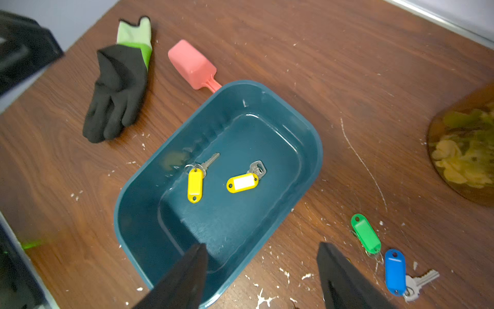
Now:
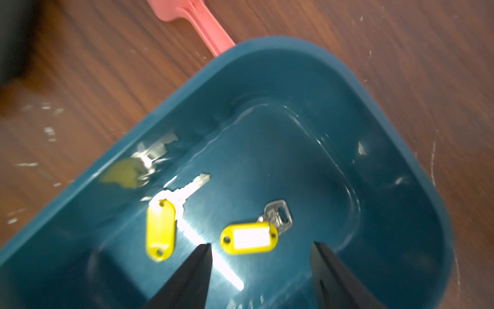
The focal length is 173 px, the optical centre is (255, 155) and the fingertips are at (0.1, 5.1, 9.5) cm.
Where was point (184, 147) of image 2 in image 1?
[206, 137]
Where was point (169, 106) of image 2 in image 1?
[192, 118]
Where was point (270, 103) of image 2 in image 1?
[246, 113]
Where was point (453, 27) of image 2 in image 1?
[335, 64]
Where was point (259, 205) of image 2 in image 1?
[247, 165]
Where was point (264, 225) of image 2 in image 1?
[250, 174]
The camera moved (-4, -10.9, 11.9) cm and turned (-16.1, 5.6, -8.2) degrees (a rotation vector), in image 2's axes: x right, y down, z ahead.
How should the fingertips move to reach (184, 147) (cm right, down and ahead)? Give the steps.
Same point in image 1: (206, 137)
Lens distortion: small
Without the rotation = (206, 137) rotated by (16.1, -5.6, 8.2) degrees = (189, 74)
Shift in y = 74 - 147 = -73 px
Pixels from centre = 74 - 155 = -81 px
Depth = (focal length * move down - pixels from centre * move ahead) / shift = (173 * (-10.9) - (-81) * 11.9) / (-73) = (-1885.7 - (-963.9)) / (-73) = -921.8 / (-73) = 12.6 cm
Right of the camera = (x - centre x) * depth / focal length = (184 - 255) * 12.6 / 173 = -5.2 cm
Down from the camera = (y - centre y) * depth / focal length = (147 - 155) * 12.6 / 173 = -0.6 cm
Offset = (right, down, depth) - fingertips = (-5.2, -0.6, 12.6) - (0.1, 5.1, 9.5) = (-5.3, -5.7, 3.1) cm
Would the fingertips close on that exact spot? no
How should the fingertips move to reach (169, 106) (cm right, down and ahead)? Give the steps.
Same point in image 1: (192, 118)
Lens distortion: small, but non-square pixels can throw off triangulation
Depth by eye ≈ 8.4 cm
Right of the camera ≈ -4.2 cm
Down from the camera ≈ -2.2 cm
Offset = (right, down, depth) - fingertips = (-4.2, -2.2, 8.4) - (0.1, 5.1, 9.5) = (-4.3, -7.3, -1.1) cm
Would the fingertips close on that exact spot? no
